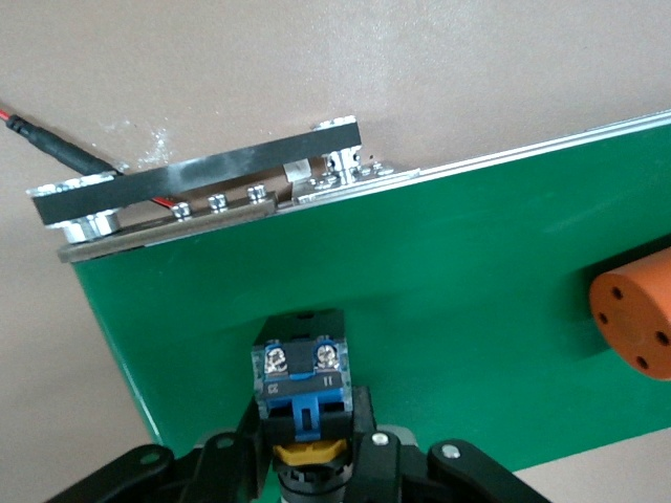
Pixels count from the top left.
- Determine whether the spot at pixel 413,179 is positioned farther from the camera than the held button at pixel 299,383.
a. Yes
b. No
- a
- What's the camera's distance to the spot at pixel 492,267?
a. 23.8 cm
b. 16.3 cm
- b
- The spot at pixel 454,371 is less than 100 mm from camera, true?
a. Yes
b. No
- b
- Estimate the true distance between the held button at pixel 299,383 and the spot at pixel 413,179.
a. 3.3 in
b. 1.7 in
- a
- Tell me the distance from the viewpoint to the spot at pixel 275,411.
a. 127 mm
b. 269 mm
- a
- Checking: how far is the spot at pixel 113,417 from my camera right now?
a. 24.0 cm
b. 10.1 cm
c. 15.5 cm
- a
